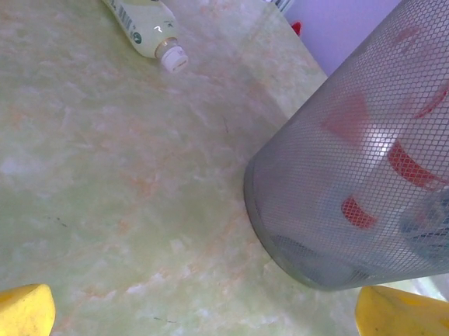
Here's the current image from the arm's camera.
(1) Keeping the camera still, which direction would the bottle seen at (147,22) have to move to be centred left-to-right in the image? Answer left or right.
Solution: right
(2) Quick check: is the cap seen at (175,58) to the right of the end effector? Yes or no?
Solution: no
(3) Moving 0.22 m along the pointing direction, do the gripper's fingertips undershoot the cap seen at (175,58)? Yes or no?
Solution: yes
